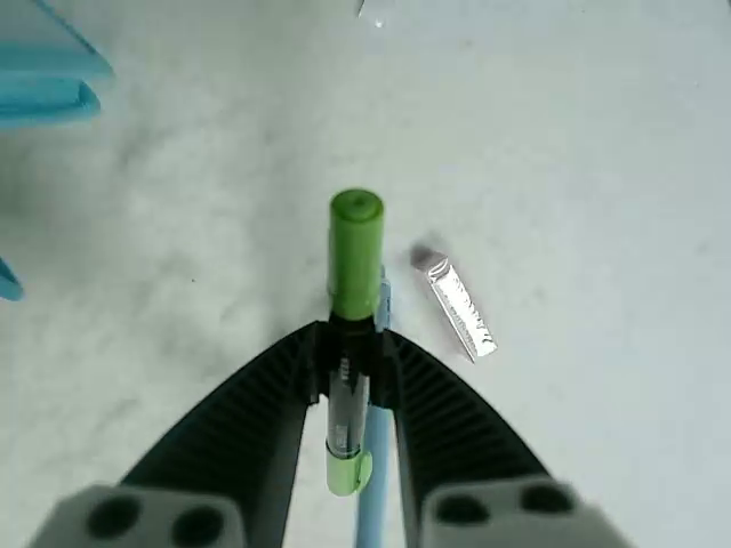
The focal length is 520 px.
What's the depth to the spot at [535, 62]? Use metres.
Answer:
Approx. 0.268 metres
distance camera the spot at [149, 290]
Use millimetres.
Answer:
Approx. 238 millimetres
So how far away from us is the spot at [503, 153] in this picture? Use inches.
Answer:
Approx. 10.7 inches
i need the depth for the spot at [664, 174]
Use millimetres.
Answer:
Approx. 303 millimetres
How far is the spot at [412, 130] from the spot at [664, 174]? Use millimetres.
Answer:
Approx. 158 millimetres
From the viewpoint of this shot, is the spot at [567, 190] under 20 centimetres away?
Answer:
No
